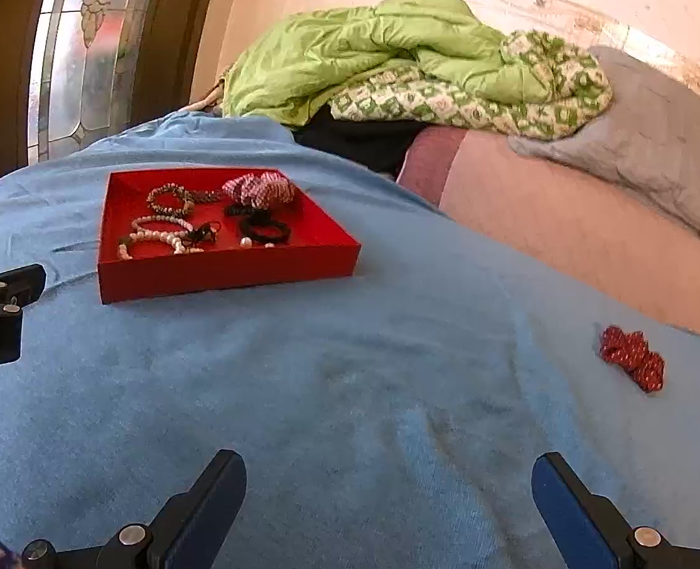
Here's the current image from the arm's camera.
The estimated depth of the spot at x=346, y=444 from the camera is 20.2 cm.
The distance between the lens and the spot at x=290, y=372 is 24.6 cm.
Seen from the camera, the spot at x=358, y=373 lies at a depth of 25.9 cm.
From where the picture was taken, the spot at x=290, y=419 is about 21.0 cm away.
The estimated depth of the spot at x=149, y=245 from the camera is 33.9 cm.
